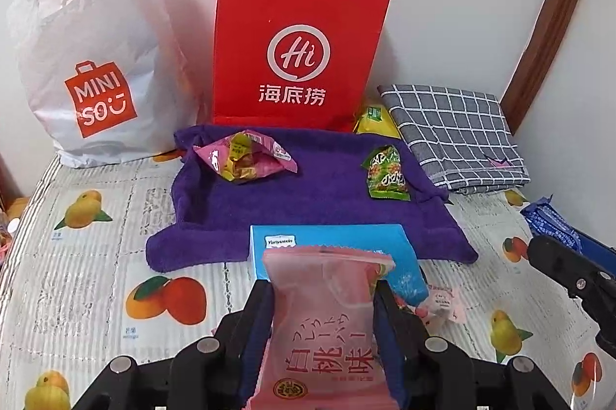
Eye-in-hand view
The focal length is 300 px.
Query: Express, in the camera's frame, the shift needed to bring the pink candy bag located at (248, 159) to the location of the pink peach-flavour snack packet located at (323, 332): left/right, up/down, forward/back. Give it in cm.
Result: 8.6 to the right; 10.8 down; 23.8 back
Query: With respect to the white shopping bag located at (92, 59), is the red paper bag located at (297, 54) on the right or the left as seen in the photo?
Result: right
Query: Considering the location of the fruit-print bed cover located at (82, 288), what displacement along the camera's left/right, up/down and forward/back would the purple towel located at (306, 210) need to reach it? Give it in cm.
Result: 22.7 to the left; 8.1 down; 14.2 back
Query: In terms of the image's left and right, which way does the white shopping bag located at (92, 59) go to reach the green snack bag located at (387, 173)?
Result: right
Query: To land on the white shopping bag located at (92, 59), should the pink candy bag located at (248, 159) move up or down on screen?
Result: up
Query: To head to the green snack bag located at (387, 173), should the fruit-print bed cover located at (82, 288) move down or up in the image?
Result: up
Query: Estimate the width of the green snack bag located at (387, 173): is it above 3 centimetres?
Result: yep
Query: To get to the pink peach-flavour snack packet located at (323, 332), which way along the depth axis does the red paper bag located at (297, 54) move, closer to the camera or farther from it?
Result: closer
